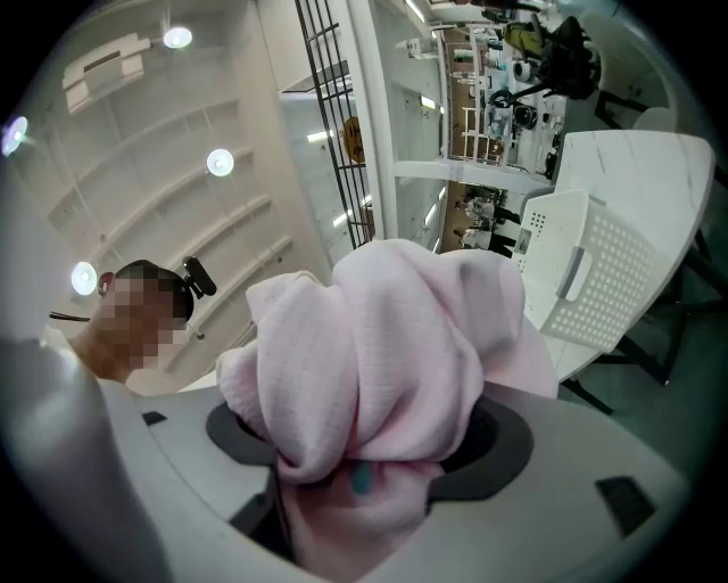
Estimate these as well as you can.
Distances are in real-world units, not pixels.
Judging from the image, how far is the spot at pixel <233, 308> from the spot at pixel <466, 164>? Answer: around 6.46 m
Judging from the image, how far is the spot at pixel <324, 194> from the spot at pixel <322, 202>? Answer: around 0.31 m
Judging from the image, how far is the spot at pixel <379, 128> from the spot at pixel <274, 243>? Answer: around 4.64 m
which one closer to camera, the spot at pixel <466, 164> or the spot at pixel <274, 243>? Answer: the spot at pixel <466, 164>
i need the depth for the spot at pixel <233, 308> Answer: around 4.51 m
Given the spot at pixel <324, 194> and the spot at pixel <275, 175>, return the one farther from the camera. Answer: the spot at pixel <324, 194>
